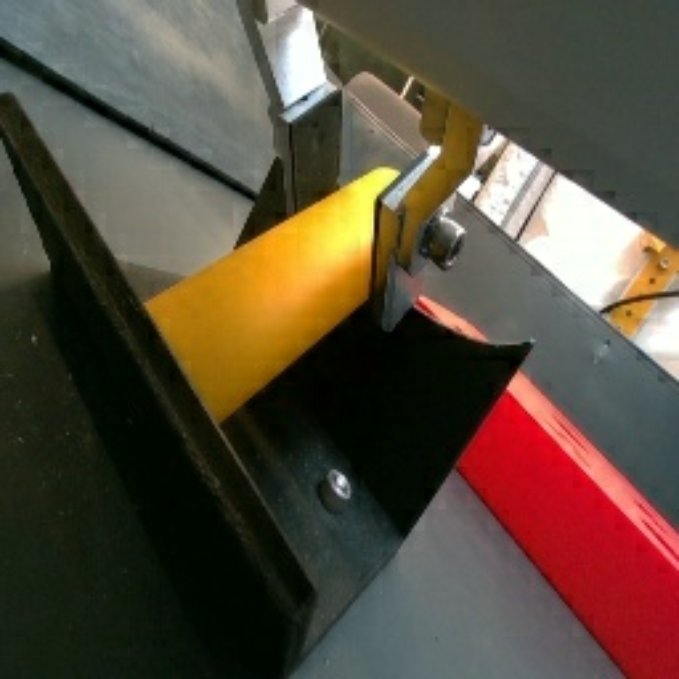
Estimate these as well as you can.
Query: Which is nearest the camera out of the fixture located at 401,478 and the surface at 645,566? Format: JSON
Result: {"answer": "fixture located at 401,478"}
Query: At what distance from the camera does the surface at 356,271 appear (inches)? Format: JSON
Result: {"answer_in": 5.0}
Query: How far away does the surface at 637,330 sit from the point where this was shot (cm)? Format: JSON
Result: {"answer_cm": 52.7}
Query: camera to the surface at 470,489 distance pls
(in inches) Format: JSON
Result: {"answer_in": 10.1}
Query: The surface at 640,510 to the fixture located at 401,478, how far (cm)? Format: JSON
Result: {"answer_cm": 24.1}
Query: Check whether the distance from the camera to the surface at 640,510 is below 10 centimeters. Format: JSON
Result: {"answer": false}
